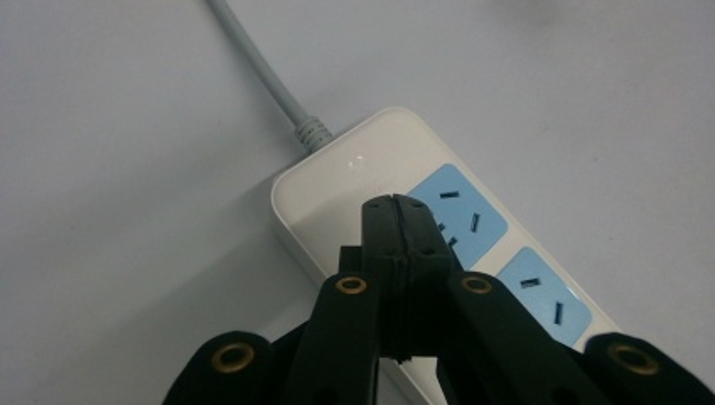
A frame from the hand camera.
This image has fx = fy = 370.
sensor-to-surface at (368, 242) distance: 8.3 cm.
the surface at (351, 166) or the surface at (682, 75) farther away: The surface at (682, 75).
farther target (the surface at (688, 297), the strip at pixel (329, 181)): The surface at (688, 297).
